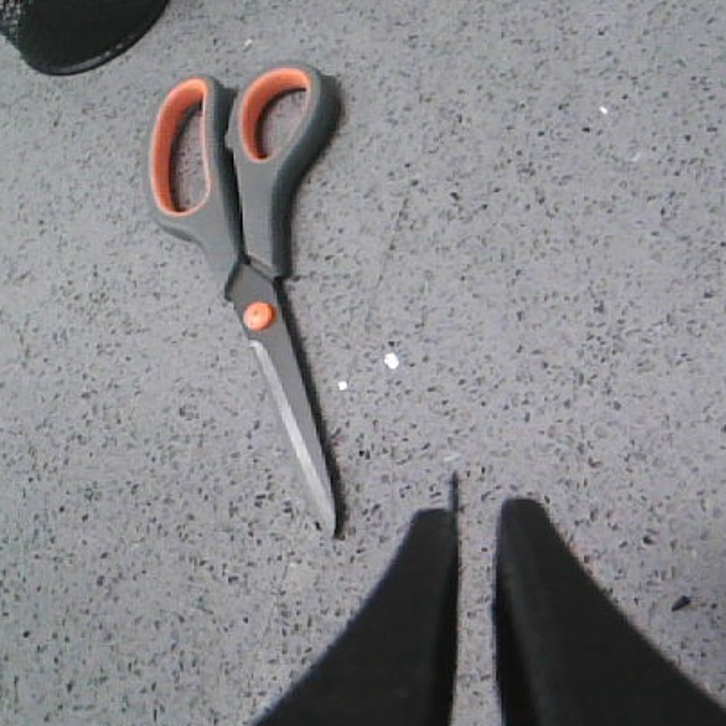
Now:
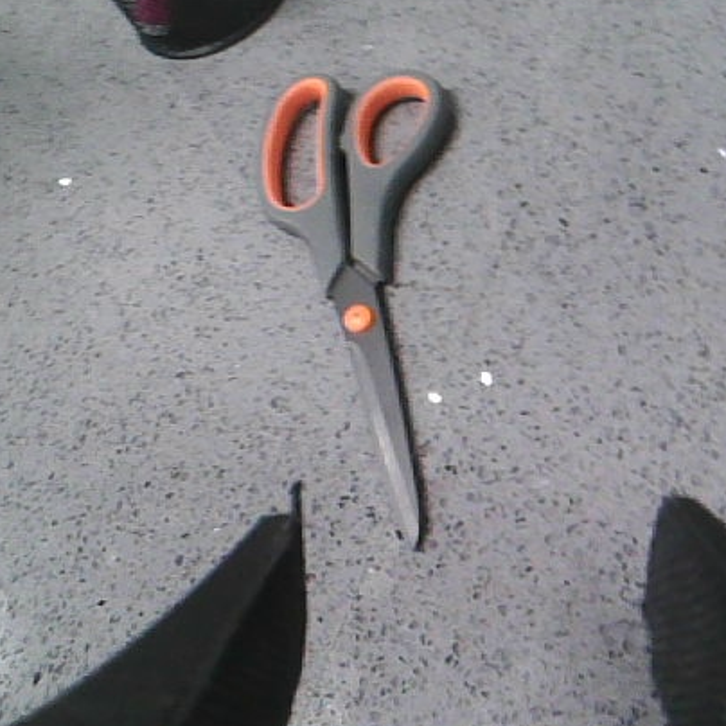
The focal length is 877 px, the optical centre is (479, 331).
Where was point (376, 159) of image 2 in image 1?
[263, 153]
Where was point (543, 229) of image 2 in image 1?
[436, 205]
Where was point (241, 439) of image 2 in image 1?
[152, 452]
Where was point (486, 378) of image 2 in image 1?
[391, 359]
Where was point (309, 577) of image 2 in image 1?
[232, 580]
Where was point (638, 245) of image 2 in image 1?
[529, 210]
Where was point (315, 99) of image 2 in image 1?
[197, 100]
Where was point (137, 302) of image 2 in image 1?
[36, 327]
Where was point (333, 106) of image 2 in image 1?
[215, 106]
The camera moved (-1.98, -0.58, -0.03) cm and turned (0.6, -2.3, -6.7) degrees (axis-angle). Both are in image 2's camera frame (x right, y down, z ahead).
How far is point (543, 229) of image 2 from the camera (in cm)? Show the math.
Same point in image 1: (436, 205)
Lens distortion: small
Corrected for the turn = (436, 205) rotated by (-0.6, 2.3, 6.7) degrees = (486, 212)
Parallax in x = 486 - 543 = -57 px
Pixels from centre = 486 - 479 = 7 px
Depth = (focal length × move right - pixels from centre × move ahead) / parallax = (877 × (-1.98) - 7 × (-0.03)) / (-57) = (-1736.46 - (-0.21)) / (-57) = -1736.25 / (-57) = 30.5 cm
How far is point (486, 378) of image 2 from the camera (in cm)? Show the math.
Same point in image 1: (391, 359)
Lens distortion: small
Corrected for the turn = (391, 359) rotated by (-0.6, 2.3, 6.7) degrees = (423, 360)
Parallax in x = 423 - 486 = -63 px
Pixels from centre = 423 - 479 = -56 px
Depth = (focal length × move right - pixels from centre × move ahead) / parallax = (877 × (-1.98) - (-56) × (-0.03)) / (-63) = (-1736.46 - 1.68) / (-63) = -1738.14 / (-63) = 27.6 cm
